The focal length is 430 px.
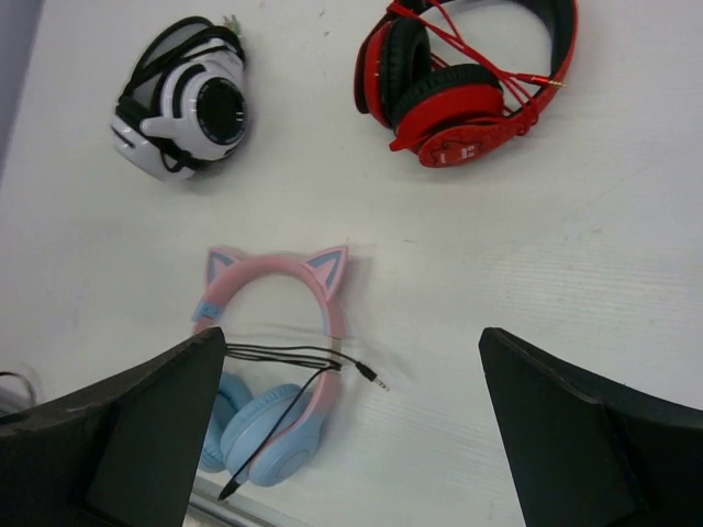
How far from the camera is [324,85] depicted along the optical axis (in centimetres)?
45.1

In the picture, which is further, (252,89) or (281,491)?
(252,89)

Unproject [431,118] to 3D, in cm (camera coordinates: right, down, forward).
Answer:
(5.4, -10.8, 31.4)

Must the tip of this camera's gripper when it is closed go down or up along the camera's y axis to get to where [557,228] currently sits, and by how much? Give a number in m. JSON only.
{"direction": "up", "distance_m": 0.053}

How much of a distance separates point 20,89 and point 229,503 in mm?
753

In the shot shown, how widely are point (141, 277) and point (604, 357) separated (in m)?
0.494

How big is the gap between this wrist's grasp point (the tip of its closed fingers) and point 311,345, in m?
0.275

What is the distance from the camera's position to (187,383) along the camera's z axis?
117 millimetres

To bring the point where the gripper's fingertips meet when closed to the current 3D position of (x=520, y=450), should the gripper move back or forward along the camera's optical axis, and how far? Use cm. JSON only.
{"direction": "back", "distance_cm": 3.2}

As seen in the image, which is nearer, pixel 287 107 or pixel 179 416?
pixel 179 416

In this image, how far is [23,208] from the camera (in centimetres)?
64.6

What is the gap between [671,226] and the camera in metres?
0.309

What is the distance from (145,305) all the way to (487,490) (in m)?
0.417

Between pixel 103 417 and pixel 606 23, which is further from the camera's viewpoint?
pixel 606 23

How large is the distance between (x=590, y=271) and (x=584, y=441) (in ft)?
0.915

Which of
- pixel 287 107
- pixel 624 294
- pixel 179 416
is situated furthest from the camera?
pixel 287 107

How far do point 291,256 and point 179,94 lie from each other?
0.188 meters

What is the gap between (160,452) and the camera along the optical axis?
10.1 centimetres

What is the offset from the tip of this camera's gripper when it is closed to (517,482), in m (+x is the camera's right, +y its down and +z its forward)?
(0.046, 0.036, -0.031)

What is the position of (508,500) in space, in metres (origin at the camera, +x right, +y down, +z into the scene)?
(0.116, 0.179, 0.328)

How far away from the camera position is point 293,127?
1.510ft

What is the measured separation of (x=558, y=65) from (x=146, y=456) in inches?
14.01

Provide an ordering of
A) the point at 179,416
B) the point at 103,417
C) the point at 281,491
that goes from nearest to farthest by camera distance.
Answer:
1. the point at 103,417
2. the point at 179,416
3. the point at 281,491

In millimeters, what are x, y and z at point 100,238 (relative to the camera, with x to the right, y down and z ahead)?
(-337, -37, 563)

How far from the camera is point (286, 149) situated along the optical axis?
460mm

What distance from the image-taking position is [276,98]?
1.558ft

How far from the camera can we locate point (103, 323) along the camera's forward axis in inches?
21.23
